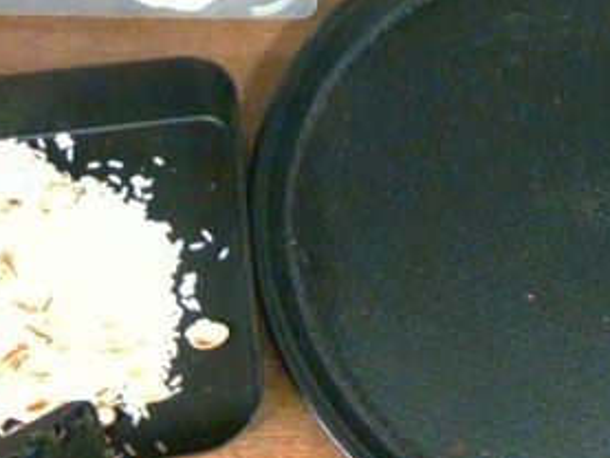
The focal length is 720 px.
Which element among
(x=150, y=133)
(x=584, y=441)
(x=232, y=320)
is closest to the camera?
(x=584, y=441)

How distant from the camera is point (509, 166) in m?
0.366

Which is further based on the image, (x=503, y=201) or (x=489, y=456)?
(x=503, y=201)

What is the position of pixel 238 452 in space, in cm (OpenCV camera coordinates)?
(-2.6, 9.6, 32.9)

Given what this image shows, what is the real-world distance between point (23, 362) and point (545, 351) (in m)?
0.228

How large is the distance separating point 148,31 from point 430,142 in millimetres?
171

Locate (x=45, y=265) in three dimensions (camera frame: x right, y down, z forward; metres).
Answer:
(-0.113, 0.015, 0.353)

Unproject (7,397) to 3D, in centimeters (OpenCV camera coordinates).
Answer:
(-12.0, 6.9, 33.4)

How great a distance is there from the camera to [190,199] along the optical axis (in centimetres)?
37.5

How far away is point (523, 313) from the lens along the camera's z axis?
0.336m

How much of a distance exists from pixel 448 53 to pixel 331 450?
21.9cm

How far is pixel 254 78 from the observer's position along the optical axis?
40.5 cm

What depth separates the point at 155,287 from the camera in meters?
0.354

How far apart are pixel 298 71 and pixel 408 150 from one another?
69 millimetres

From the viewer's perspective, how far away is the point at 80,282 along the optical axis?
0.350 metres

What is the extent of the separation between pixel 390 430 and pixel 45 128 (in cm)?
22.9

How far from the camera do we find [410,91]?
1.268 ft

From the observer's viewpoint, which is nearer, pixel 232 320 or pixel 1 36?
pixel 232 320

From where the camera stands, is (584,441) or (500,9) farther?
(500,9)

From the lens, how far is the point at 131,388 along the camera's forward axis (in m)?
0.337

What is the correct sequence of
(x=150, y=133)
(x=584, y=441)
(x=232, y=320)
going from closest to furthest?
(x=584, y=441) → (x=232, y=320) → (x=150, y=133)

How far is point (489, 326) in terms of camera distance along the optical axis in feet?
1.098

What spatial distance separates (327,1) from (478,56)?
0.318ft
